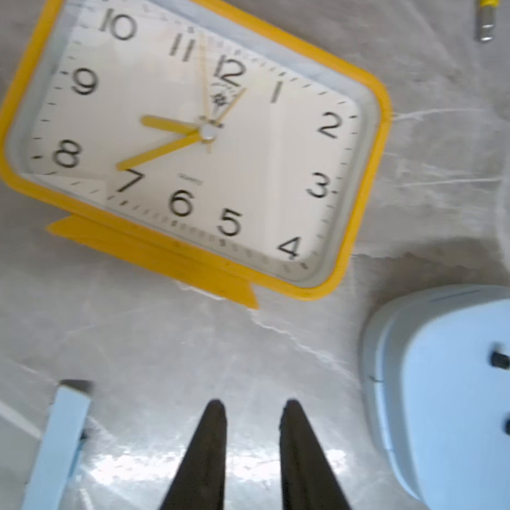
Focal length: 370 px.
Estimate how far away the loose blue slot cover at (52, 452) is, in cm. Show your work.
Actual span ≈ 1.9 cm
Opposite edges: (38, 448), (78, 460)
Apparent span = √((78 - 38)² + (460 - 448)²) = 42 px
Distance = focal length × actual span / apparent span = 370 × 1.9 / 42 = 16.7 cm
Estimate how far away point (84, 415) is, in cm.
17.2
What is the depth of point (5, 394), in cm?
16.7
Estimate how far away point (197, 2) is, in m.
0.150
